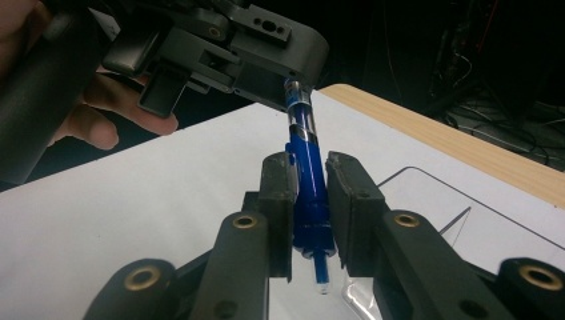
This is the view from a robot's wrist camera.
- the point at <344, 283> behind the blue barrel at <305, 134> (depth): 13.6 cm.
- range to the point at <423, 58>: 134.8 cm.
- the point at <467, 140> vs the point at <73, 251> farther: The point at <467, 140>.
